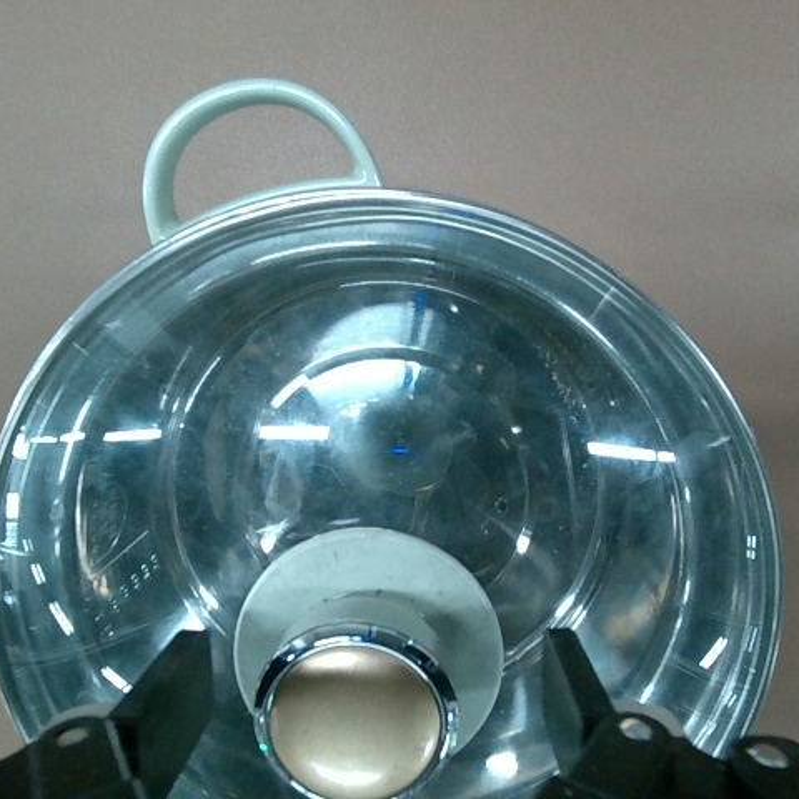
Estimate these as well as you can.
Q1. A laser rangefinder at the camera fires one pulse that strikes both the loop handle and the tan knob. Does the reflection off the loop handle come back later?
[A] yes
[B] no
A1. A

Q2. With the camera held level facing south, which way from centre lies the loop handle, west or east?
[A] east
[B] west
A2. A

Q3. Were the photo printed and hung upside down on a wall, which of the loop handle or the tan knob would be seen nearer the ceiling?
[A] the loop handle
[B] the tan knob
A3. B

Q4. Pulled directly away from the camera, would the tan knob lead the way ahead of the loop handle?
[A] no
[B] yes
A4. A

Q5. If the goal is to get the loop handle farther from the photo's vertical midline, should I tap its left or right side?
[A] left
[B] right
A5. B

